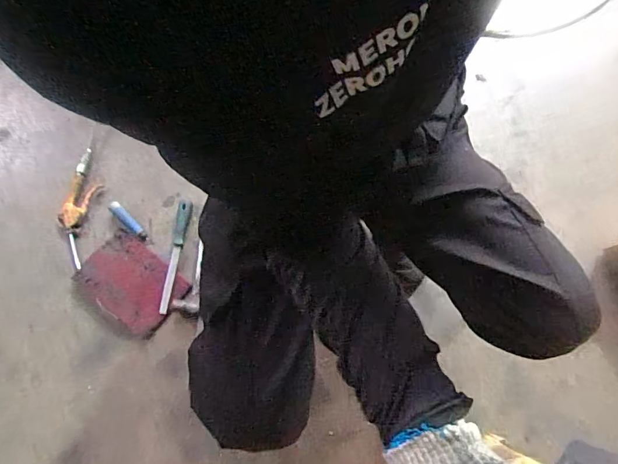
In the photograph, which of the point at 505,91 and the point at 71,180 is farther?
the point at 505,91

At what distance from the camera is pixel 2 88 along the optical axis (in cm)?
86.3

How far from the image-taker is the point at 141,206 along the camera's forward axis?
0.850 meters

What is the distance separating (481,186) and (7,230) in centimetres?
80.1

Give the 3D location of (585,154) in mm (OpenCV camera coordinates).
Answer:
(609, -170, 933)

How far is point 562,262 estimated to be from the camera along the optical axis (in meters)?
0.521

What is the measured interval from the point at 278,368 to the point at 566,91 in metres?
0.901

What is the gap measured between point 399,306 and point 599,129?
867 mm

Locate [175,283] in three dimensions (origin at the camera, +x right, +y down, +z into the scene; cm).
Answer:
(-26.2, 10.2, 83.4)

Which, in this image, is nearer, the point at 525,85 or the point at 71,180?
the point at 71,180

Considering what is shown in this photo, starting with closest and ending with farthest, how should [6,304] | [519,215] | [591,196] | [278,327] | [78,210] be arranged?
[278,327] → [519,215] → [6,304] → [78,210] → [591,196]

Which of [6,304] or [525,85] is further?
[525,85]

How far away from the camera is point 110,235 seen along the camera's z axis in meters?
0.816

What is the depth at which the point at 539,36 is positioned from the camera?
96.2cm

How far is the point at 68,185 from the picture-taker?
0.805 metres

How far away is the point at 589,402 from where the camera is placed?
0.797 metres

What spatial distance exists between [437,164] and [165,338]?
599mm

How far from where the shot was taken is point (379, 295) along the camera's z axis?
339 millimetres

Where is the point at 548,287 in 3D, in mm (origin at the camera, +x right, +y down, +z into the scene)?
(290, 67, 512)

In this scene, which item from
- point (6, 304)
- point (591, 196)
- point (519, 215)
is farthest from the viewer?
point (591, 196)

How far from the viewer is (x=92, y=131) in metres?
0.856

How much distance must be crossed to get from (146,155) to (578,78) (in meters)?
0.958

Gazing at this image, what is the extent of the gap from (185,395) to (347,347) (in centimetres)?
57.4
